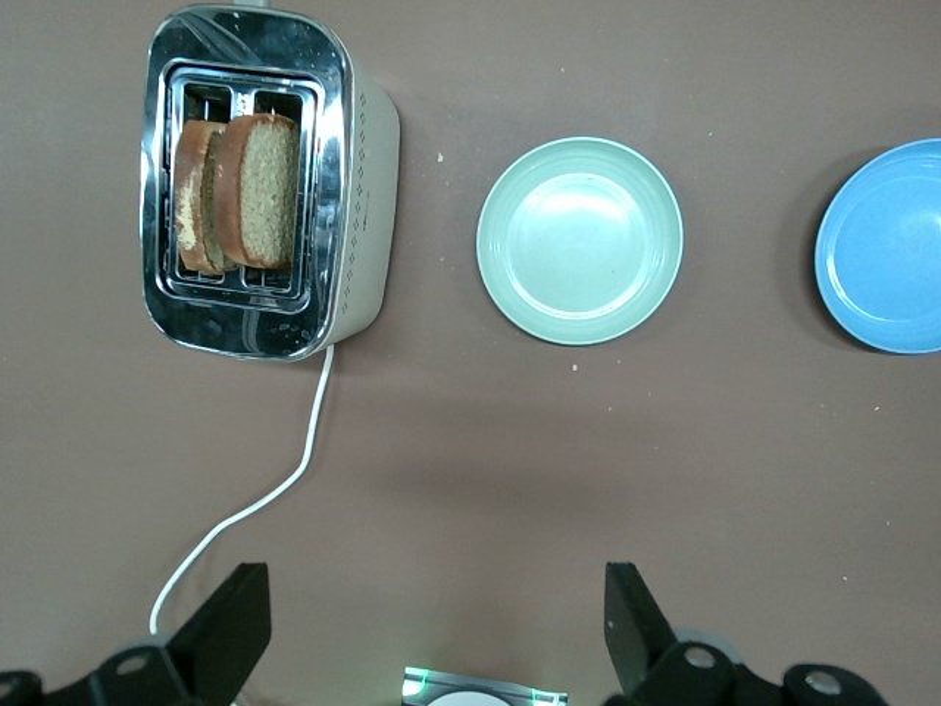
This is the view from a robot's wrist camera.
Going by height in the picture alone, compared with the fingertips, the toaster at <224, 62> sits higher.
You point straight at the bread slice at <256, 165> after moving 13.8 cm to the left and 17.3 cm up.
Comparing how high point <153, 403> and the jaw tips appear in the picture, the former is higher.
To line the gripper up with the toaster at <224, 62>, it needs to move 16.6 cm to the left.
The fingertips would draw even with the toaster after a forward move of 25.3 cm.
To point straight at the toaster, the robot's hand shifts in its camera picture up.
